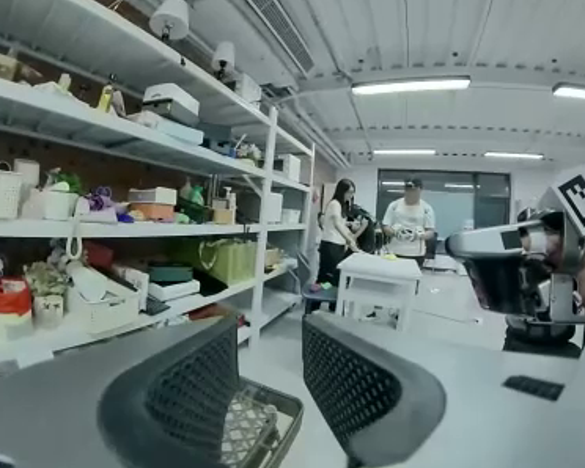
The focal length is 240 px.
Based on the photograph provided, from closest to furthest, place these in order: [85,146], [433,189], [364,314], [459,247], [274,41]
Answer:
[459,247] < [85,146] < [274,41] < [364,314] < [433,189]

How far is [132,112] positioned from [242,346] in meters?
1.91

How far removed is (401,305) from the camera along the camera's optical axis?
1.64 m

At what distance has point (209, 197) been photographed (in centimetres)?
195.2

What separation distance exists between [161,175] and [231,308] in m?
1.24

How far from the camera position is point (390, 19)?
1.46 metres

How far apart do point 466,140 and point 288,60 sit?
3.45 meters

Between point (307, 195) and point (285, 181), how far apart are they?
2.186 ft

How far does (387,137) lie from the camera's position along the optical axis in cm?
395.5

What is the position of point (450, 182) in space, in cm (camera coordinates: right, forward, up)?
(381.7, 510.6, 112.3)

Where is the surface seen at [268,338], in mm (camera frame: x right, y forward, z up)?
(-203, 2033, -924)

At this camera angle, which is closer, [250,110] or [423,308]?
[250,110]

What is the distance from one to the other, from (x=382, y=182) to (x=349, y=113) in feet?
7.98

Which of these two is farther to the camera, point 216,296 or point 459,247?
point 216,296

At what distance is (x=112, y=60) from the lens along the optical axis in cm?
78.4

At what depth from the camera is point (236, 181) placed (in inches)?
85.42

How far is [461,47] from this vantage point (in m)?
1.62

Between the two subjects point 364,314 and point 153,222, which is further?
point 364,314

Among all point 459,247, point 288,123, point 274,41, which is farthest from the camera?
point 288,123

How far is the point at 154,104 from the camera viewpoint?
3.019 ft

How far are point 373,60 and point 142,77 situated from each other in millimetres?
2263

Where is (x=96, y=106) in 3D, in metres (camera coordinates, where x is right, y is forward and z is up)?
(-1.143, 0.993, 0.720)

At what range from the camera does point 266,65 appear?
1.85 m
